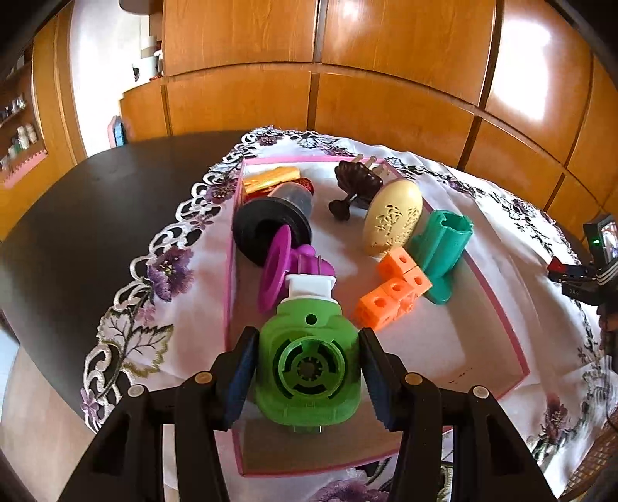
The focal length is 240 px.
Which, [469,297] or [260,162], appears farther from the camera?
[260,162]

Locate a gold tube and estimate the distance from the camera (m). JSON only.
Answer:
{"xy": [270, 180], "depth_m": 0.225}

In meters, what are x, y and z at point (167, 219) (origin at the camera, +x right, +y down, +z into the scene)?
(-0.153, -0.055, 0.223)

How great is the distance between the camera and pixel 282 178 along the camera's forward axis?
0.229 m

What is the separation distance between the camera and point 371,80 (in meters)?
0.354

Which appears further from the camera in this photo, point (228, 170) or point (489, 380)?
point (228, 170)

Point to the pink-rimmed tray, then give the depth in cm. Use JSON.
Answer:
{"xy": [500, 315], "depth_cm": 12.8}

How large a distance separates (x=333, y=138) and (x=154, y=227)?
1.196 feet

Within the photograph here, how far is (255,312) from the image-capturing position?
15.4 centimetres

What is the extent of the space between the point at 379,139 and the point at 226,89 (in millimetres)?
361

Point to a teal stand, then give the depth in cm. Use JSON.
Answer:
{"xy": [440, 247], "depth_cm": 15.6}

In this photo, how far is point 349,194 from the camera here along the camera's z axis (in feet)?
0.720

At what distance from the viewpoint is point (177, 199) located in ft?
0.816

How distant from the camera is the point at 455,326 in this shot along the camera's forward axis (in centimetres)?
15.2

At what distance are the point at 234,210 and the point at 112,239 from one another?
15.8 centimetres

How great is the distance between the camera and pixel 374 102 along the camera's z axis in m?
0.388

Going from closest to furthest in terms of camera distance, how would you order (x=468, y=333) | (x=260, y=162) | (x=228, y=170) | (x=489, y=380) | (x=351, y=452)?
(x=351, y=452)
(x=489, y=380)
(x=468, y=333)
(x=260, y=162)
(x=228, y=170)

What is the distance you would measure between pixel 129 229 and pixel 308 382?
25.0 cm

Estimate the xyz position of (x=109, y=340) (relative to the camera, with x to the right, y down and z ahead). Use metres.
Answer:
(-0.147, 0.053, 0.126)

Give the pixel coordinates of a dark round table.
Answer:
[97,216]

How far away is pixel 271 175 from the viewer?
0.230m

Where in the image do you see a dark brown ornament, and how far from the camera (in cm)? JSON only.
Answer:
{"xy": [355, 185], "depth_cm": 20.8}

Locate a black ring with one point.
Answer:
[267, 232]
